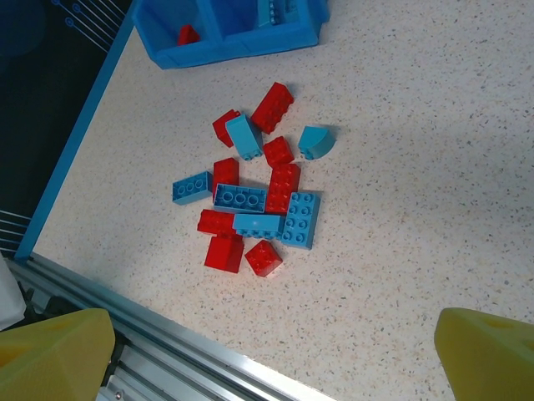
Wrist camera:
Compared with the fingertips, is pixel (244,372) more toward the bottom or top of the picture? bottom
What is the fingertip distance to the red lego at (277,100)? 0.391 meters
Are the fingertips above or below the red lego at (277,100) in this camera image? below
